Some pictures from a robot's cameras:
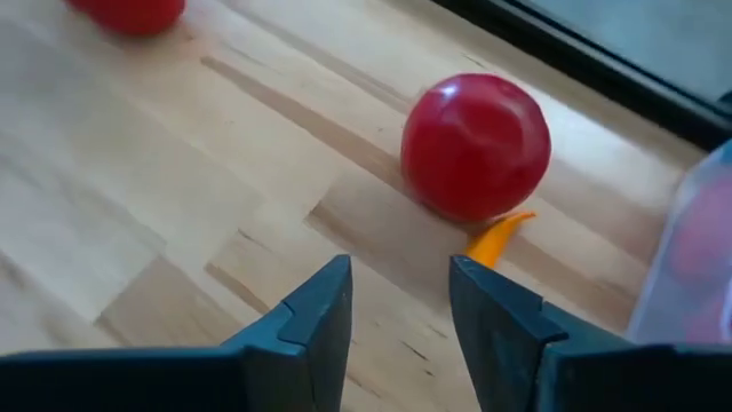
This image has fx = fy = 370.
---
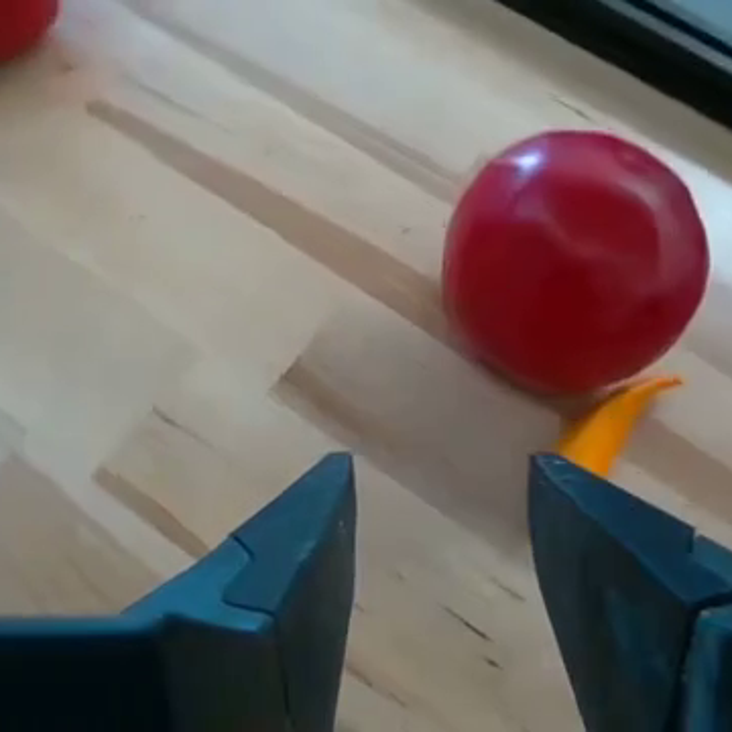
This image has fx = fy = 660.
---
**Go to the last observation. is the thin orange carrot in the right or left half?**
right

